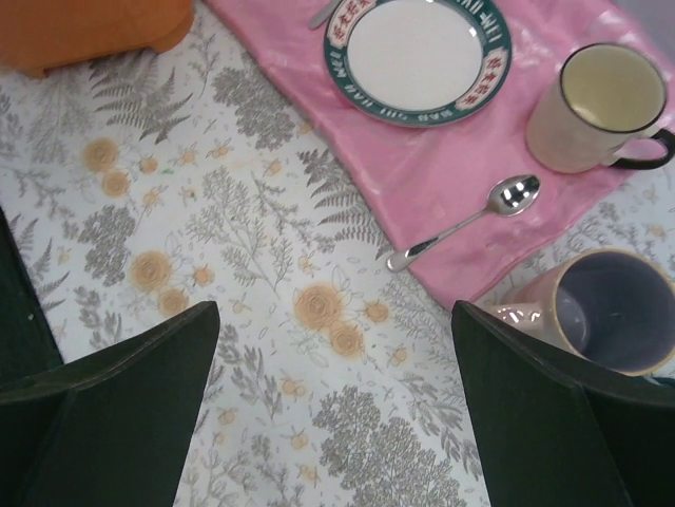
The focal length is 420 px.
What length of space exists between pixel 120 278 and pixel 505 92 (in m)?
0.438

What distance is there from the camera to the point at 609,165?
406 mm

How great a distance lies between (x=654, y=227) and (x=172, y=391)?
46.9cm

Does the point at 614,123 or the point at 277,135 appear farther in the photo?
the point at 277,135

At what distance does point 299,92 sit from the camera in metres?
0.438

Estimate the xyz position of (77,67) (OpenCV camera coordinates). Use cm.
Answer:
(-30.1, -22.0, 47.3)

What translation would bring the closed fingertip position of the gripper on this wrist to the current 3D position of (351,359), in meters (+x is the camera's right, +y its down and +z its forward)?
(0.014, 0.074, 0.234)

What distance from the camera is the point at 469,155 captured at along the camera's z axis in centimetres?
42.2

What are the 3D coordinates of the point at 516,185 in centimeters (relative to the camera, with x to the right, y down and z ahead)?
(17.2, -7.0, 39.8)

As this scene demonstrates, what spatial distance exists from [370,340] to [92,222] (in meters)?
0.309

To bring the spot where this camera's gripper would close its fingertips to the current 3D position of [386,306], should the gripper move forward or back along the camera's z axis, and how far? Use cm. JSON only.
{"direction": "forward", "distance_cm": 24.5}

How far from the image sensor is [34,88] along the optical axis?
467mm

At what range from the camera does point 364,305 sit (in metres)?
0.395

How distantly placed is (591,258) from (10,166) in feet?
1.854

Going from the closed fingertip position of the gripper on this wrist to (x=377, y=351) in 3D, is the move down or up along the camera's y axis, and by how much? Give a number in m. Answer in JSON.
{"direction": "down", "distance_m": 0.067}

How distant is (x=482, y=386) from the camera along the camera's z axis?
0.382 feet

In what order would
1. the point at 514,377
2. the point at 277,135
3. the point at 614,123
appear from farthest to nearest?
the point at 277,135
the point at 614,123
the point at 514,377

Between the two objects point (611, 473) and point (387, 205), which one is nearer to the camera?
point (611, 473)

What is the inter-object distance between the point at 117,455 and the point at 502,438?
0.088 metres

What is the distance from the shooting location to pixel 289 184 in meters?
0.428

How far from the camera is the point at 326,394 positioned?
0.376 m

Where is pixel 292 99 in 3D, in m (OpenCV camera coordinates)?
(-0.048, -0.168, 0.440)

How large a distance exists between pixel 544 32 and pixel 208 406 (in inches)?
20.55

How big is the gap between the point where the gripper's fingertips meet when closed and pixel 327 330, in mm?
246

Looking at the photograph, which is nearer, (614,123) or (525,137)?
(614,123)

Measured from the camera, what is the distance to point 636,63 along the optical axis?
353mm

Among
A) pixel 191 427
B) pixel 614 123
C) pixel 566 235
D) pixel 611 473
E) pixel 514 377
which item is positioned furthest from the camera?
pixel 566 235
